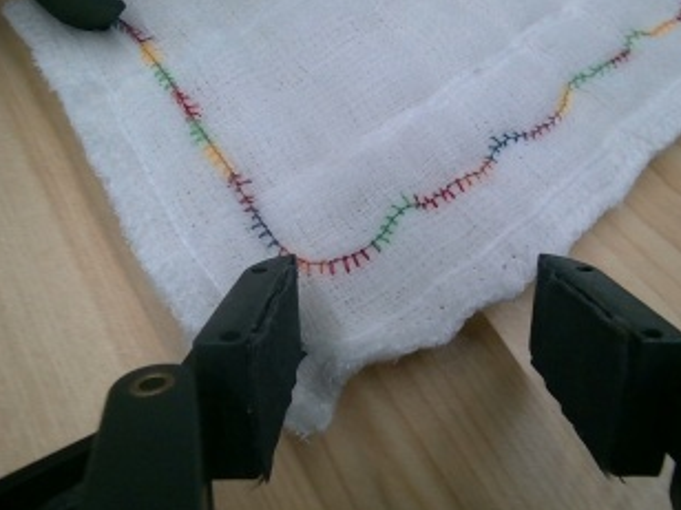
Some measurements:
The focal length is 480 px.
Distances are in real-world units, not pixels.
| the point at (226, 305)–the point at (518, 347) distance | 2.8 inches. |
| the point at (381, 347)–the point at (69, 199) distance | 3.5 inches. |
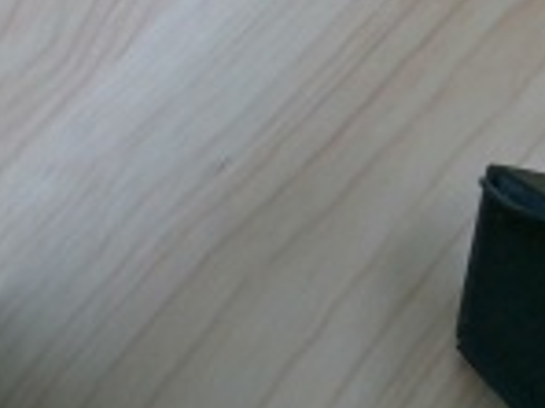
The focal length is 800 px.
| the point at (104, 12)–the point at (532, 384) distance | 3.3 inches. |
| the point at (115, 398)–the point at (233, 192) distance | 1.3 inches. |
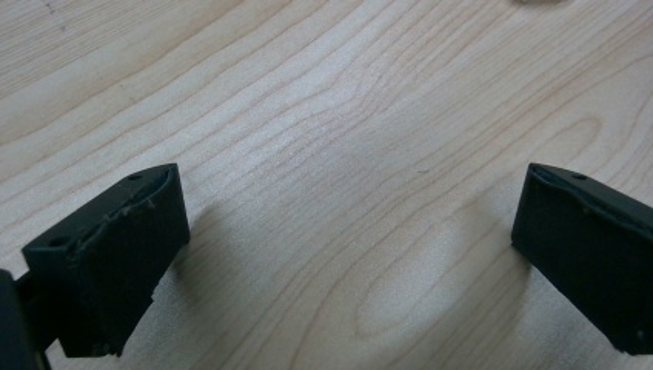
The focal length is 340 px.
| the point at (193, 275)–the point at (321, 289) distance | 1.4 inches. |
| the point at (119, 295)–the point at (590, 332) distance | 4.4 inches. |
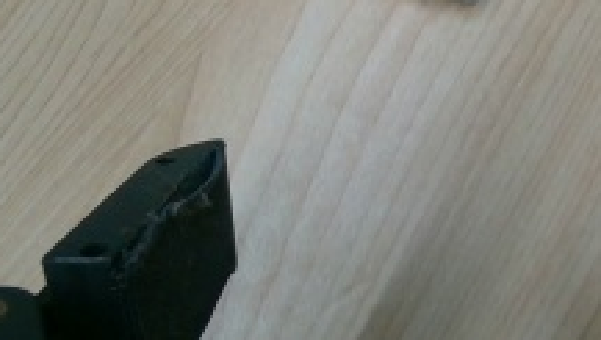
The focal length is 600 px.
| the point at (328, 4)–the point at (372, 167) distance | 2.0 inches. |
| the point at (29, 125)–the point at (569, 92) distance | 5.7 inches. |
